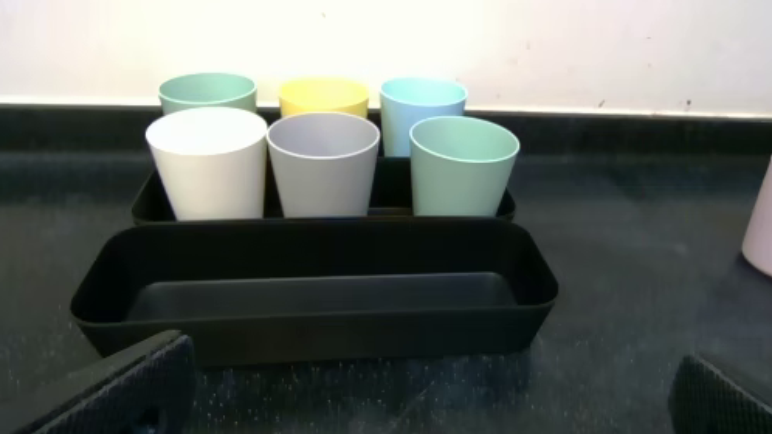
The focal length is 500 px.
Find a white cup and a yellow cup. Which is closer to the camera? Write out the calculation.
White cup: pixel (199, 186), depth ≈ 32.2 cm
Yellow cup: pixel (310, 92), depth ≈ 41.4 cm
Depths: 32.2 < 41.4
Answer: white cup
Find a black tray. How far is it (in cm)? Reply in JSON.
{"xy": [299, 289], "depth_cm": 32.9}
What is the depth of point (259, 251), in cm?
32.6
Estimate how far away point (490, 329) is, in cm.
27.2
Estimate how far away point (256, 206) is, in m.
0.356
